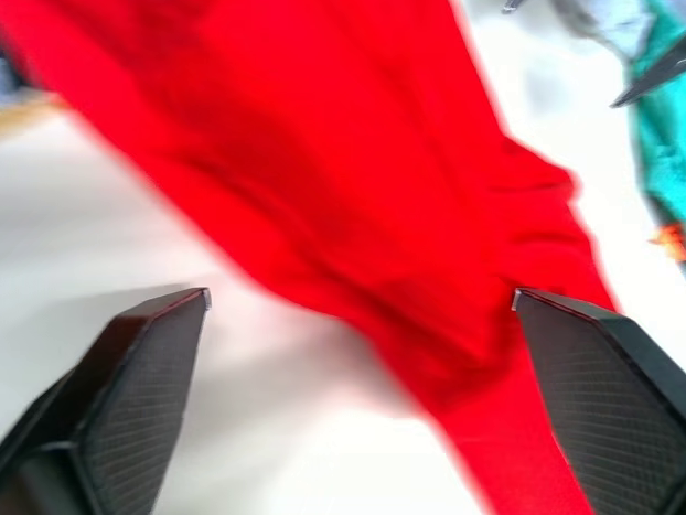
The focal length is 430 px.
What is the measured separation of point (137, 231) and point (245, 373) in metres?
0.042

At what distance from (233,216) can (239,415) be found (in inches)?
1.91

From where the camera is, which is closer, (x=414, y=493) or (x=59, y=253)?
(x=59, y=253)

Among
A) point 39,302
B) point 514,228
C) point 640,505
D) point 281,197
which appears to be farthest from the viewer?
point 514,228

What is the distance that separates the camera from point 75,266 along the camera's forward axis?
91 millimetres

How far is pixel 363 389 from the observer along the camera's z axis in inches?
4.82

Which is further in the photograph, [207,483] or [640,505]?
[207,483]

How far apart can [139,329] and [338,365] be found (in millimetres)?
63

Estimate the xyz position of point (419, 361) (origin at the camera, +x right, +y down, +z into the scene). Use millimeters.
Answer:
(23, 31, 129)

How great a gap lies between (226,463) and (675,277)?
0.371 metres

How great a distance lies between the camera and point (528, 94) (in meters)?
0.255

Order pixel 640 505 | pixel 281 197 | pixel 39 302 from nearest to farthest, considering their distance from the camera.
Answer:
1. pixel 640 505
2. pixel 39 302
3. pixel 281 197

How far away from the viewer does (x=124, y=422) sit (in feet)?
0.201

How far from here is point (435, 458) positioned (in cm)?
12.7

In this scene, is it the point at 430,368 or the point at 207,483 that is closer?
the point at 207,483

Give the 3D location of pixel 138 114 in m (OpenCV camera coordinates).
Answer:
(-0.049, -0.034, 0.103)

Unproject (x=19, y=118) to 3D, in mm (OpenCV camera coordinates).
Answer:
(-69, -30, 91)

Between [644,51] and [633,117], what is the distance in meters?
0.090

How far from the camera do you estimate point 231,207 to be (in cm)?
11.1

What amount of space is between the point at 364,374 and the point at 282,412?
1.04 inches

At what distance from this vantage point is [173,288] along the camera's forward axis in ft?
0.334

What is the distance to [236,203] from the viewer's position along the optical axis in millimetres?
111

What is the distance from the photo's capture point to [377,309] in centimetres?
12.5
